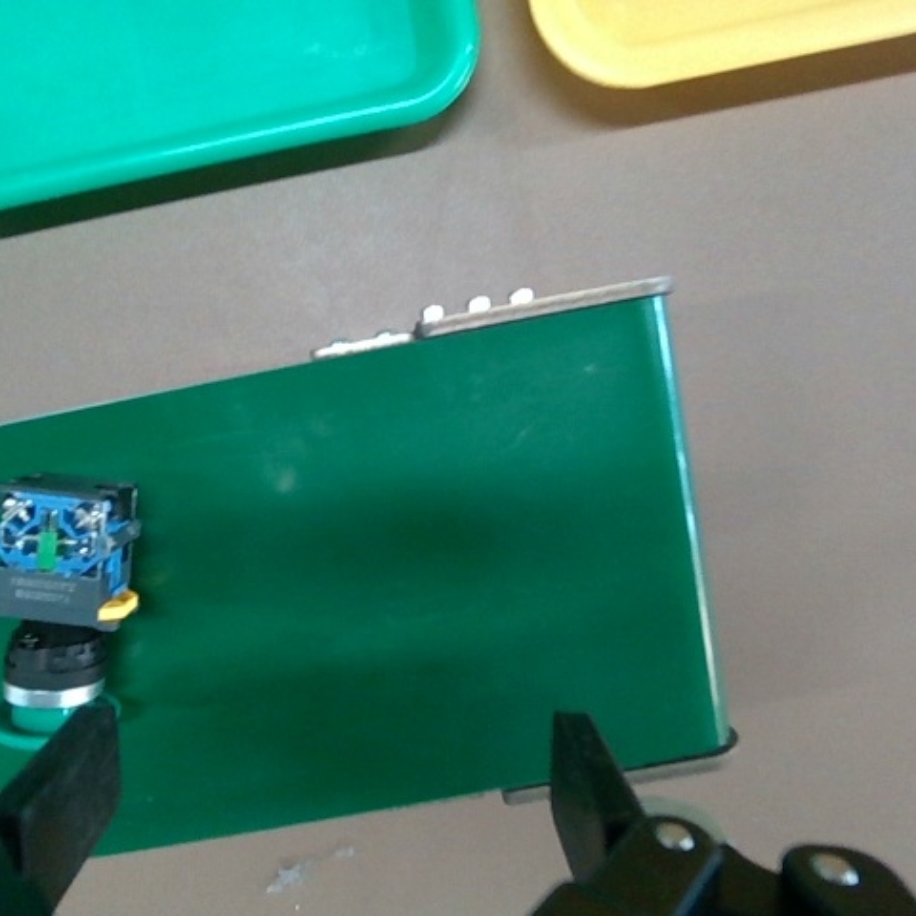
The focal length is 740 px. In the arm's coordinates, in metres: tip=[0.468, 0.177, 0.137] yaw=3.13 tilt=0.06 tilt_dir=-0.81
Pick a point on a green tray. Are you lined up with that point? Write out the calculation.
Green tray: pixel (416, 548)
Spot straight below the gripper: (363, 629)
Offset right in the picture: about 0.018 m
Offset up in the picture: about 0.026 m
Picture right, in the arm's axes = (cos(yaw), sin(yaw)) = (cos(3.13), sin(3.13)) = (-1.000, 0.012)
Picture up, in the arm's axes = (-sin(yaw), cos(yaw)) = (-0.012, -1.000)
Move = offset right * picture right + offset up * picture up = 0.018 * (-1.000, 0.012) + 0.026 * (-0.012, -1.000) = (-0.018, -0.026) m
Target = tip + move = (0.468, 0.177) + (-0.018, -0.026) = (0.450, 0.151) m
Distance to move = sqrt((-0.018)^2 + (-0.026)^2) = 0.032 m
Lined up (within 0.02 m)? 0.032 >= 0.02, so no
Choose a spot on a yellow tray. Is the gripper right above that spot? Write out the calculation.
Yellow tray: pixel (726, 42)
Spot straight below the gripper: (363, 629)
Offset right in the picture: about 0.128 m
Offset up in the picture: about 0.195 m
Picture right, in the arm's axes = (cos(yaw), sin(yaw)) = (cos(3.13), sin(3.13)) = (-1.000, 0.012)
Picture up, in the arm's axes = (-sin(yaw), cos(yaw)) = (-0.012, -1.000)
Move = offset right * picture right + offset up * picture up = 0.128 * (-1.000, 0.012) + 0.195 * (-0.012, -1.000) = (-0.130, -0.193) m
Target = tip + move = (0.468, 0.177) + (-0.130, -0.193) = (0.338, -0.016) m
Distance to move = sqrt((-0.130)^2 + (-0.193)^2) = 0.233 m
Lined up (within 0.02 m)? 0.233 >= 0.02, so no
